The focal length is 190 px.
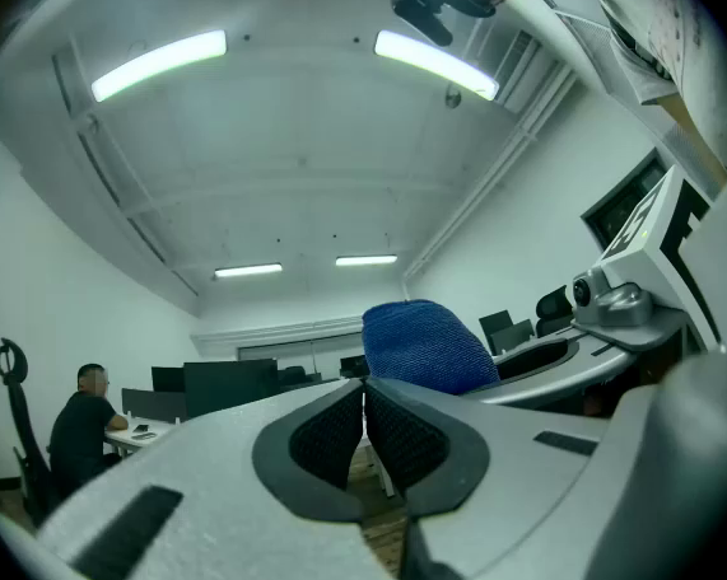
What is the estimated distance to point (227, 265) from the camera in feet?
11.15

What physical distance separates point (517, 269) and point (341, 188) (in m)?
2.80

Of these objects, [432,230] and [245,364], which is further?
[432,230]

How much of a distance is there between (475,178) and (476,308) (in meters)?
2.25

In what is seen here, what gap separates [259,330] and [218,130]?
3.51 meters

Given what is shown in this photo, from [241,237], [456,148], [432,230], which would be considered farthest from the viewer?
[432,230]

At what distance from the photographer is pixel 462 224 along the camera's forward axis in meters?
3.15

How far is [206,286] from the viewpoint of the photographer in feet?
12.54

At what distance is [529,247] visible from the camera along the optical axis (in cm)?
211.2

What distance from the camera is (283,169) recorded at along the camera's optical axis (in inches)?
84.24

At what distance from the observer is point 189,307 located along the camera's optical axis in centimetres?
333.3

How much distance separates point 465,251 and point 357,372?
9.841 ft

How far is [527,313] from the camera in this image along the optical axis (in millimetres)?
2189

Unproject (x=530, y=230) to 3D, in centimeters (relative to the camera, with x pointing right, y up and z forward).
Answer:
(224.8, 77.5, 206.3)

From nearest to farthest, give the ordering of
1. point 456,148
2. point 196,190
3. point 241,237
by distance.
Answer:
point 196,190 → point 456,148 → point 241,237

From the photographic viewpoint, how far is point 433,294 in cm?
393.2

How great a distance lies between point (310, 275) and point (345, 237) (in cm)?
135.0

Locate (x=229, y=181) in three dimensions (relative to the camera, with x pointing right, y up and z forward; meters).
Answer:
(-1.761, 1.435, 2.003)

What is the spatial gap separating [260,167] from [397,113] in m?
1.83

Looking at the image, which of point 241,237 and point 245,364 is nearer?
point 245,364

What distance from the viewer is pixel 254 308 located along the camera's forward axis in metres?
3.91

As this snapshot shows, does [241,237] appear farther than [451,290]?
No

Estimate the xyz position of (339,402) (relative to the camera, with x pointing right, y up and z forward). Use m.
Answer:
(-0.011, -0.053, 0.083)
